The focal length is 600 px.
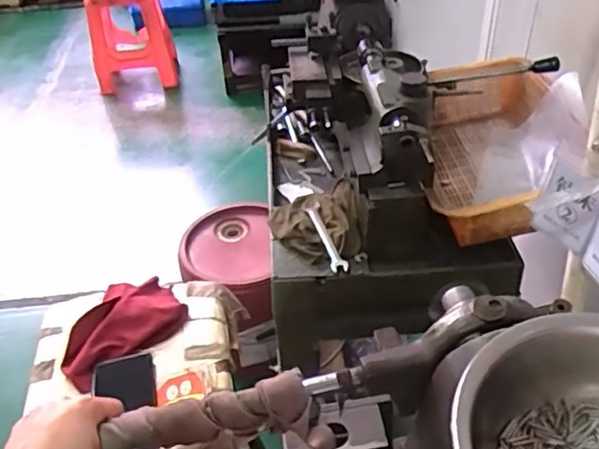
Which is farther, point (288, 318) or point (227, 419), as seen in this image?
point (288, 318)

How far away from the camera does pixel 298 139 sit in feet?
3.924

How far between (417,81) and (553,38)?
0.751 m

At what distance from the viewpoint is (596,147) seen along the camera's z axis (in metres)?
0.545

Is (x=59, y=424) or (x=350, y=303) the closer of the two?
(x=59, y=424)

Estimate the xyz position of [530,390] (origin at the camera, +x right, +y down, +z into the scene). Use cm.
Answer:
(14.9, 10.7, 38.2)

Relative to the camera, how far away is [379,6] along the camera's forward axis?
1063 millimetres

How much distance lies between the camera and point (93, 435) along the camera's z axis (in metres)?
0.452

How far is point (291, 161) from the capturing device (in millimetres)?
1187

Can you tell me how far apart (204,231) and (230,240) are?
68mm

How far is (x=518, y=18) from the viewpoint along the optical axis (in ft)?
4.558

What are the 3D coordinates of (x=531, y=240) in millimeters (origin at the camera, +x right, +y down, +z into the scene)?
(530, 36, 1352)

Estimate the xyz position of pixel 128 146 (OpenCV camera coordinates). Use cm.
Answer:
(-78.1, -35.7, 277.5)

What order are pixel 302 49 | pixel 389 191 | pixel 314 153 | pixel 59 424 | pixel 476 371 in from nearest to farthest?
pixel 476 371 → pixel 59 424 → pixel 389 191 → pixel 302 49 → pixel 314 153

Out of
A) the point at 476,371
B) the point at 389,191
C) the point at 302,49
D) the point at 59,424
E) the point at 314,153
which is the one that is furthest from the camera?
the point at 314,153

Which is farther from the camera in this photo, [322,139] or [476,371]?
[322,139]

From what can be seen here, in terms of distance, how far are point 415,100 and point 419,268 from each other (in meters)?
0.242

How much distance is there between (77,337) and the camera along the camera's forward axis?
0.809m

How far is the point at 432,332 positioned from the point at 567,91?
689 millimetres

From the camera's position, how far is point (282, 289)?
0.876 metres

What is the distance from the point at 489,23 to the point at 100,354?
4.014 feet

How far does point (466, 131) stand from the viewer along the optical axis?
1.163m

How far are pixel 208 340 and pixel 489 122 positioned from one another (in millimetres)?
719
